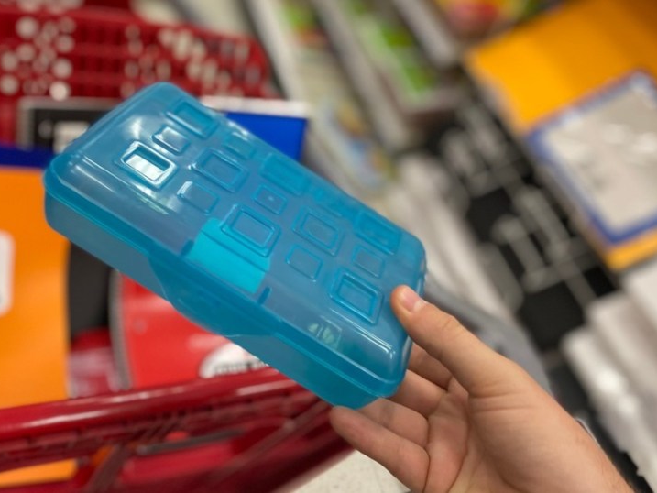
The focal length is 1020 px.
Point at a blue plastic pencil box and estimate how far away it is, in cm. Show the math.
Location: (242, 240)
Endpoints: (79, 139), (408, 350)
Size in the image = sqrt((408 - 79)**2 + (350 - 139)**2) = 391 px
Physical size ~ 18.5 cm
Depth = focal length * physical size / size in the image = 1020 * 18.5 / 391 = 48.3 cm
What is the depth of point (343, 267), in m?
0.502
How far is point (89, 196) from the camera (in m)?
0.460
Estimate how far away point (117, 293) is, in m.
0.788
